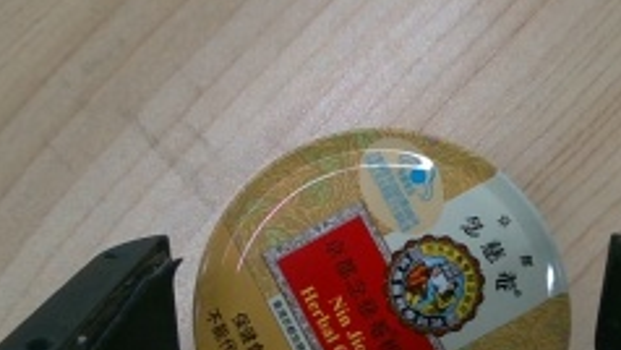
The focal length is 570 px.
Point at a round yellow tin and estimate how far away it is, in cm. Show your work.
Position in the image: (384, 306)
Edge pixels: (194, 318), (570, 318)
Span in the image = 570 - 194 = 376 px
Actual span: about 6.5 cm
Distance from the camera = focal length * actual span / span in the image = 570 * 6.5 / 376 = 9.9 cm
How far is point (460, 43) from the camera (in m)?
0.133
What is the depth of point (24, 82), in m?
0.137
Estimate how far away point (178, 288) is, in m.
0.134
